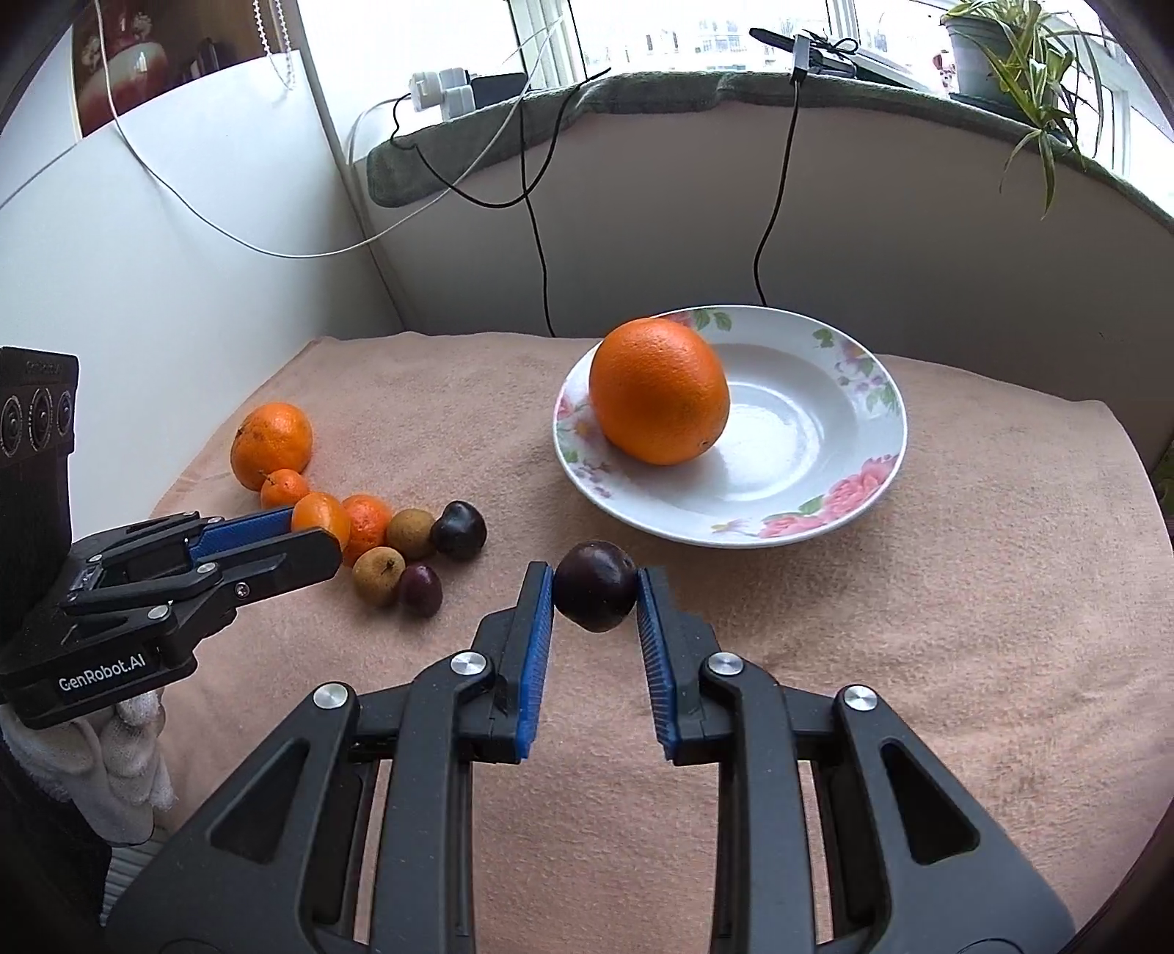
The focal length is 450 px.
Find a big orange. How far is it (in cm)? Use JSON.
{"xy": [658, 389], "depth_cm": 18.7}
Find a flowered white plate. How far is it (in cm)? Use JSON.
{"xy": [808, 448], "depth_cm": 21.1}
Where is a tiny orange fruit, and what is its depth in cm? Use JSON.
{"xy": [315, 508], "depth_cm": 14.0}
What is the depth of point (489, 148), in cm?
34.2
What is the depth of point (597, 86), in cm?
29.2
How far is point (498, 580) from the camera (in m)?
0.202
